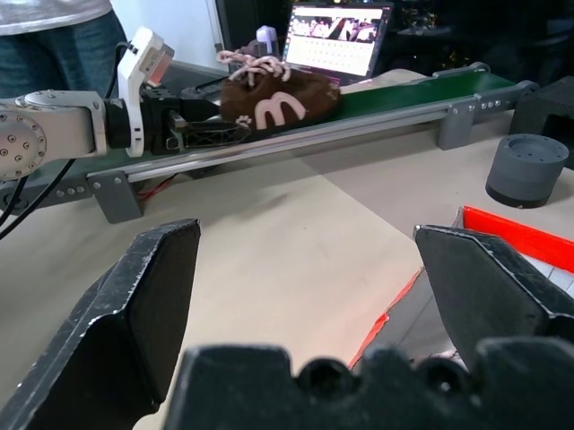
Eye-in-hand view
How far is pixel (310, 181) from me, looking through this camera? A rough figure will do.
It's roughly 48 centimeters from the lens.
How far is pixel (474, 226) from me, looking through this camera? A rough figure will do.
It's roughly 28 centimeters from the lens.
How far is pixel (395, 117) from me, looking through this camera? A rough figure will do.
It's roughly 43 centimeters from the lens.
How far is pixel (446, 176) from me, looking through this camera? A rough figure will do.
It's roughly 45 centimeters from the lens.
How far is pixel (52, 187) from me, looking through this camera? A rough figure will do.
It's roughly 37 centimeters from the lens.
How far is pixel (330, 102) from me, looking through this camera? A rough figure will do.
It's roughly 44 centimeters from the lens.
